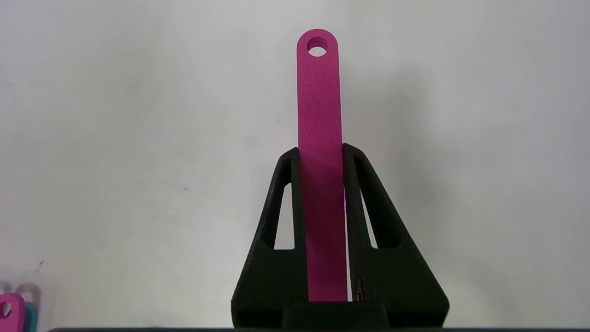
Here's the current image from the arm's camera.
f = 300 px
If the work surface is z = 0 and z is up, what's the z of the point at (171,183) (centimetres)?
It's 0.0 centimeters up.
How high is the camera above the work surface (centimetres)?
It's 18.7 centimeters up.
